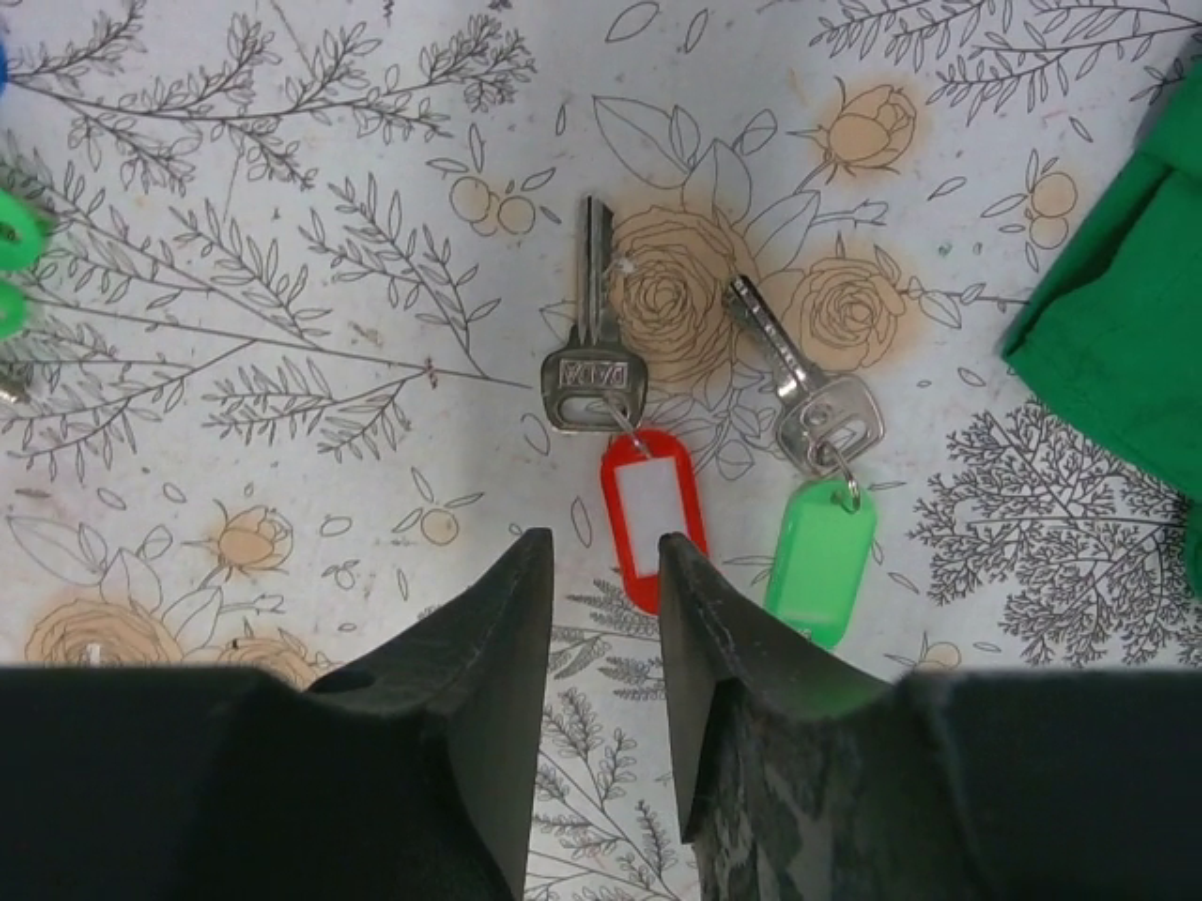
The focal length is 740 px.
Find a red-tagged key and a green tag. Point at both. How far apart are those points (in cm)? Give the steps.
Red-tagged key: at (648, 483), depth ≈ 17.6 cm
Green tag: at (823, 545), depth ≈ 17.8 cm
Difference across the image ≈ 4.5 cm
Depth difference = 17.8 − 17.6 = 0.2 cm
Distance = √(difference across the image² + depth difference²) = √(4.5² + 0.2²) = 4.5 cm
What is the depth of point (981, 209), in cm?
16.2
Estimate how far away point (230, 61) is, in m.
0.15
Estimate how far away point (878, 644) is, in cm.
19.0
